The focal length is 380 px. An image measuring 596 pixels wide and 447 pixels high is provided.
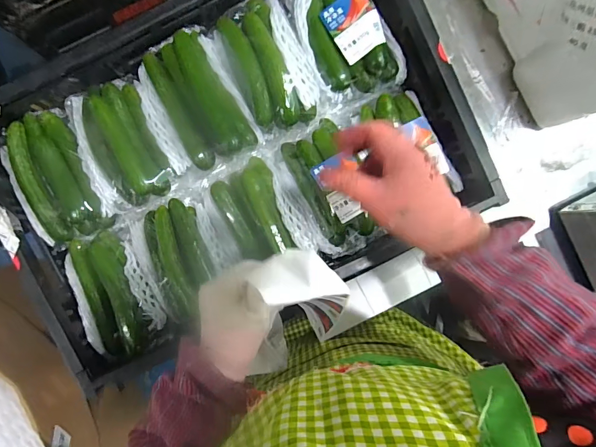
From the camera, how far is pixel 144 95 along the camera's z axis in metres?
0.513

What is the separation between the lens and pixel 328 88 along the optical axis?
1.720ft

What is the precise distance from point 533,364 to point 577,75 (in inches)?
12.26

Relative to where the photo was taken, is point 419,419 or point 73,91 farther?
point 73,91

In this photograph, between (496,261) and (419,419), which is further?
(496,261)

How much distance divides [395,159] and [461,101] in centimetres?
20.8

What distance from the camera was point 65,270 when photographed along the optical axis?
505 mm

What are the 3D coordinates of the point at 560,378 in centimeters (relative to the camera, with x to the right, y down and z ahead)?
(20.1, 12.2, 30.4)

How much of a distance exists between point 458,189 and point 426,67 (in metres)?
0.164

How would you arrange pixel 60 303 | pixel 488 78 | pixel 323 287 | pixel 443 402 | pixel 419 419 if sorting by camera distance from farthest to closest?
pixel 488 78 > pixel 60 303 > pixel 323 287 > pixel 443 402 > pixel 419 419

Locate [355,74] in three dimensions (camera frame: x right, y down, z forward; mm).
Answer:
(69, -189, 516)

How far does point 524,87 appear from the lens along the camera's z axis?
0.517 meters

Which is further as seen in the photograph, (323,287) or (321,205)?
(321,205)

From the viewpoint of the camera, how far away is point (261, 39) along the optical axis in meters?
0.486

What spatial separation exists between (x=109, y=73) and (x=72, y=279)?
288mm

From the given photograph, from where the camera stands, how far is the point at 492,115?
20.79 inches

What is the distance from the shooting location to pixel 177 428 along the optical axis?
29.7 centimetres

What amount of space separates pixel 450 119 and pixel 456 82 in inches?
1.70

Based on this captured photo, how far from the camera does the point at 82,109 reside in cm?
49.0

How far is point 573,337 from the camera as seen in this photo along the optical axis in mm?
301

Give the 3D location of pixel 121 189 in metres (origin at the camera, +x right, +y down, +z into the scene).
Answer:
(-0.238, -0.043, 0.488)

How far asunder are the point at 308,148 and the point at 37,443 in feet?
2.380

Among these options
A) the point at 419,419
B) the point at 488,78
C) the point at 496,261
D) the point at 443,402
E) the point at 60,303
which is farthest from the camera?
the point at 488,78
